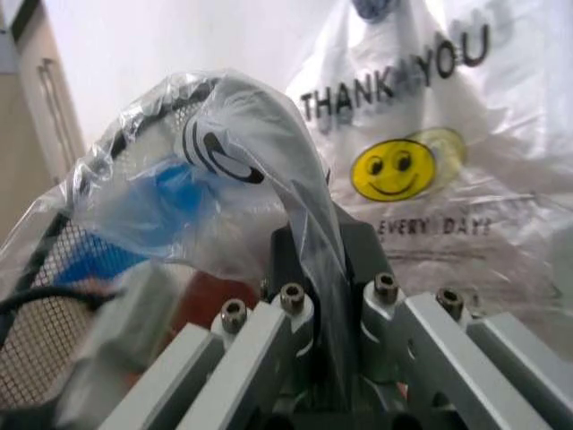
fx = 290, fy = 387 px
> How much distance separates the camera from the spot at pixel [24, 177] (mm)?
1738 mm.
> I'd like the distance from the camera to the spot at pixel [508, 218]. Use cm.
28.1 cm.
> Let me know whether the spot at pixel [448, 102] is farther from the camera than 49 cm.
No.
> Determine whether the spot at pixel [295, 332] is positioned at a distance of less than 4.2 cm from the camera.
No.
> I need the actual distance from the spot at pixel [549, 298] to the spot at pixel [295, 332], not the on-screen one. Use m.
0.295 m.
